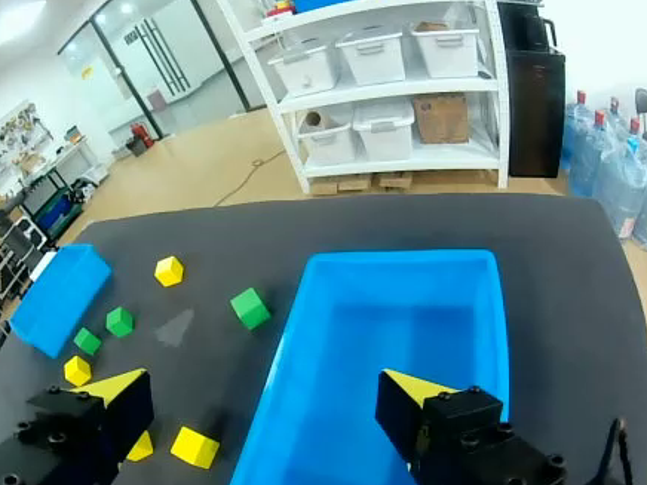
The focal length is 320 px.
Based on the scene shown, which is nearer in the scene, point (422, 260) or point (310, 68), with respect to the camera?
point (422, 260)

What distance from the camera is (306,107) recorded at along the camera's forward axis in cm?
143.3

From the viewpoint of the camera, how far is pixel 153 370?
331mm

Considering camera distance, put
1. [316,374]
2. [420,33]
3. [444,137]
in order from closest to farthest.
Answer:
[316,374]
[420,33]
[444,137]

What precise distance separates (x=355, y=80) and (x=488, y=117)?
792 millimetres

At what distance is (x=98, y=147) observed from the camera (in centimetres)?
409.5

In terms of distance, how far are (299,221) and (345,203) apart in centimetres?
7.2

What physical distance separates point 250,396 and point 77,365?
0.28 meters

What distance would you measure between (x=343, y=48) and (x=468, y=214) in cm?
116.1

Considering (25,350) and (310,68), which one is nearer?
(25,350)

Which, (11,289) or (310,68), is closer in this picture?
(310,68)

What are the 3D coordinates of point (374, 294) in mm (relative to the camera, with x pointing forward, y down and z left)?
(302, 50, -51)

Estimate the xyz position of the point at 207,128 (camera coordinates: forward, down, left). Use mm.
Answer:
(3533, -1452, 1397)

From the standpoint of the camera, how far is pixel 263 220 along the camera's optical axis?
0.49 meters

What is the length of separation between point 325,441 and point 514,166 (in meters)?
1.68

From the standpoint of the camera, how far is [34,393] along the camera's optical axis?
13.06 inches

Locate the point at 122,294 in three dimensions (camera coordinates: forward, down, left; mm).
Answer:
(460, 87, 347)

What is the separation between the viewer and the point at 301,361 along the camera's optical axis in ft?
0.83

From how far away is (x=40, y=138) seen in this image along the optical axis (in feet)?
10.11

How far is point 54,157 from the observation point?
11.038 ft

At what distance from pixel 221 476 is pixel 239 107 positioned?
12.639 feet

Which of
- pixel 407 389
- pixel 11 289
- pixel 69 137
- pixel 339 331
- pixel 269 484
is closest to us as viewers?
pixel 407 389

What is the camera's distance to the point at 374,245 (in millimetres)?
384
